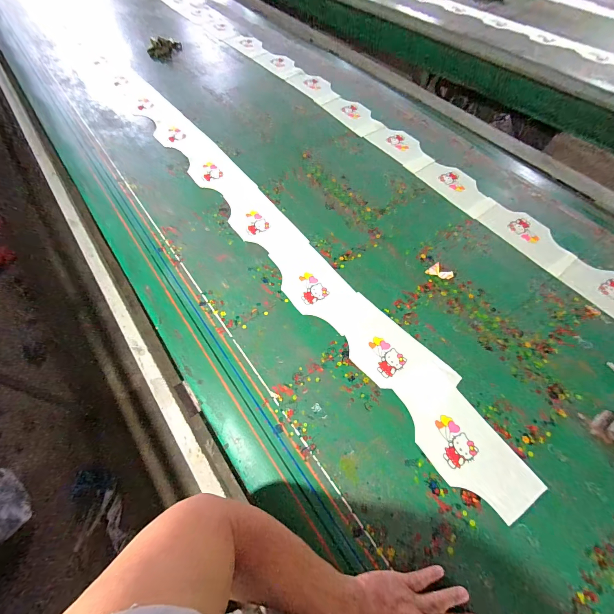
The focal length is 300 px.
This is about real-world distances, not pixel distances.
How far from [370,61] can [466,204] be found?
2.968 feet

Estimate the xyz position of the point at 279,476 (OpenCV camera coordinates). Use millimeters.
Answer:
(-47, 297, 529)

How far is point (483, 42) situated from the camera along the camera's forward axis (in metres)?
1.422

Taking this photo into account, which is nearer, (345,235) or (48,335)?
(345,235)

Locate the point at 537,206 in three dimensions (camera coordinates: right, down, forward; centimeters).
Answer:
(66.1, -28.9, 86.7)

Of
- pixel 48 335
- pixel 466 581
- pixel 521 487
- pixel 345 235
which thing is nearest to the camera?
pixel 466 581

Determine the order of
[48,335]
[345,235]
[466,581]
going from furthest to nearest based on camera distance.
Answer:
[48,335]
[345,235]
[466,581]

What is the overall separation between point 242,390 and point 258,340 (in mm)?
113

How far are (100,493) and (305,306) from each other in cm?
128.2

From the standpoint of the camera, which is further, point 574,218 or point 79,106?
point 79,106

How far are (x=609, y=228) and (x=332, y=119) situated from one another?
0.899 meters

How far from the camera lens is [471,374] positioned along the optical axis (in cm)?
63.2

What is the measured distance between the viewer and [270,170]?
0.929 meters

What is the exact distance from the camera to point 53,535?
1140 millimetres

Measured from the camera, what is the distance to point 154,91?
114.2 centimetres

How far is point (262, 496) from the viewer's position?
0.523 metres

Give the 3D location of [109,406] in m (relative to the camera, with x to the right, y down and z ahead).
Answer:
(-0.891, 0.450, 1.365)

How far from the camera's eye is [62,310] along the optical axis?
64.84 inches

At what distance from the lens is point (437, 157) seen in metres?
0.973

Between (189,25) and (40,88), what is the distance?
737mm

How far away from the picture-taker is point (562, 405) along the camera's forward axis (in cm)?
60.8

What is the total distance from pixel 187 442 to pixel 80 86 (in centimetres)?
142.3

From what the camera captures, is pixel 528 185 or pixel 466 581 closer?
pixel 466 581
